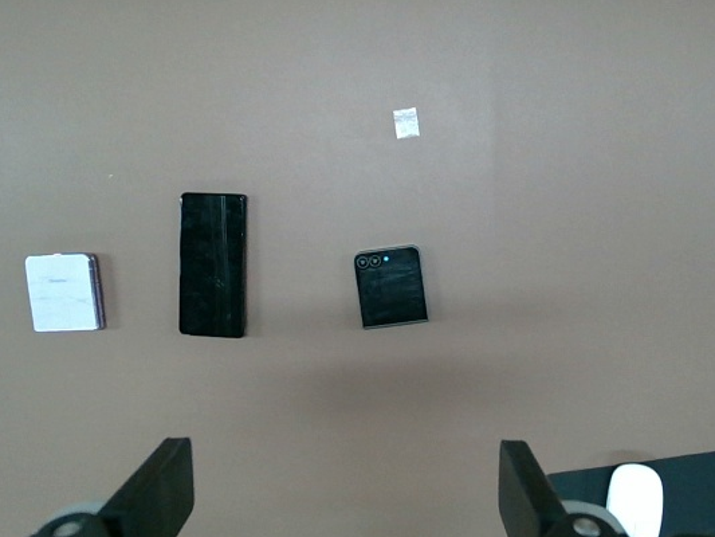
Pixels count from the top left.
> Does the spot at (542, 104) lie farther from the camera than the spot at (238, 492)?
Nope.
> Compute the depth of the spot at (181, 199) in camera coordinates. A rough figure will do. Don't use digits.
Fifty-six centimetres.
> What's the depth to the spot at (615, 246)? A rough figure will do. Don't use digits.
Fifty-four centimetres.
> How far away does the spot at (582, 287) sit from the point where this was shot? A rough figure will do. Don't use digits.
Fifty-five centimetres.
